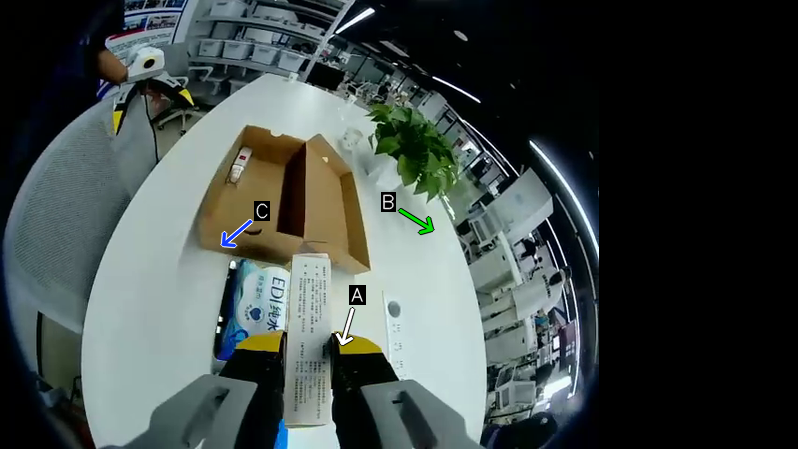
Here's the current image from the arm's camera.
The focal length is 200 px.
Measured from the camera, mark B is 26.9 inches away.
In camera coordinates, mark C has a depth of 11.3 inches.
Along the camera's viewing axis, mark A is 3.6 inches out.
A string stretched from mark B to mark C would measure 29.2 inches.
